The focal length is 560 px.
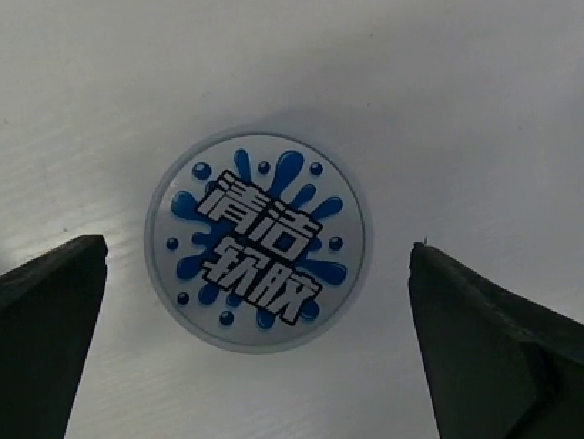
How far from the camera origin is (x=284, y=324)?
0.157 meters

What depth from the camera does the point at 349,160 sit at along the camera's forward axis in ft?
0.737

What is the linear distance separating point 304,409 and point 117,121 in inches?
5.38

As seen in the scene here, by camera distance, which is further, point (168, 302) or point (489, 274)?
point (489, 274)

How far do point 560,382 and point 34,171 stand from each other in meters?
0.196

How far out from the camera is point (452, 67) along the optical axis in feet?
0.743

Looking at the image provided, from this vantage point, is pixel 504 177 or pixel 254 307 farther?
pixel 504 177

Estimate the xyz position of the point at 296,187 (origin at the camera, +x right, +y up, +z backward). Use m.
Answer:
(0.001, 0.009, -0.154)

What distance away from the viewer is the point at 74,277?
0.425 ft

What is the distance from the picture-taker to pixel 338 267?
157 millimetres

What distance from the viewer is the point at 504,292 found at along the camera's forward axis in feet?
0.356

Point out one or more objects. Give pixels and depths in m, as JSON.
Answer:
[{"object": "round blue-white patterned pot", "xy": [257, 240], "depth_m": 0.154}]

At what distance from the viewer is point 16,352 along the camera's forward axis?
0.332 ft

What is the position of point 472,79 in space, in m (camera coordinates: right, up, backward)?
(0.074, 0.057, -0.228)

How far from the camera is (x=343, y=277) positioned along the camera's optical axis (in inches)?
6.21

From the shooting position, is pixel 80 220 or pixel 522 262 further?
pixel 522 262

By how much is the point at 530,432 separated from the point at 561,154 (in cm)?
18.3

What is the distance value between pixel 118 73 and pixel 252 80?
0.052 m
